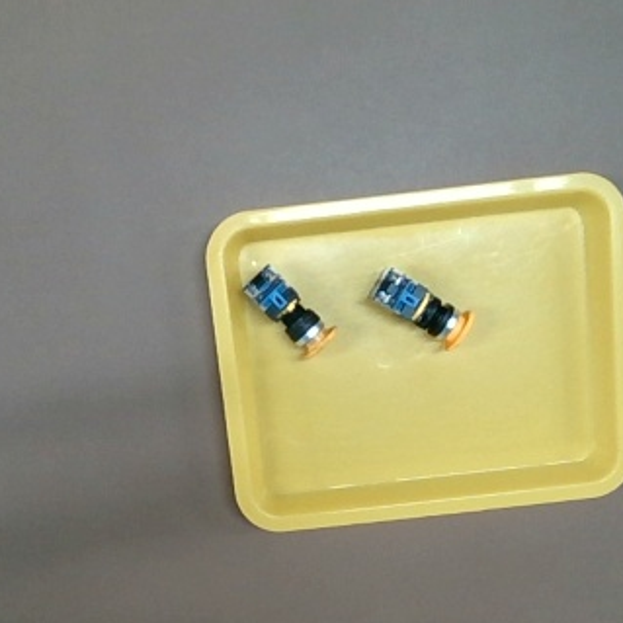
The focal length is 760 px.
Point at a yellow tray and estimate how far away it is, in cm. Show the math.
Position in the image: (389, 426)
Edge pixels: (411, 194), (446, 512)
Size in pixels = √((446 - 411)² + (512 - 194)²) = 320 px
Physical size ≈ 26.3 cm
Depth = focal length × physical size / size in pixels = 760 × 26.3 / 320 = 62.5 cm
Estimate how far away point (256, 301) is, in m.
0.60
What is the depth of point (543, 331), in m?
0.63
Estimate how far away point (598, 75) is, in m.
0.60
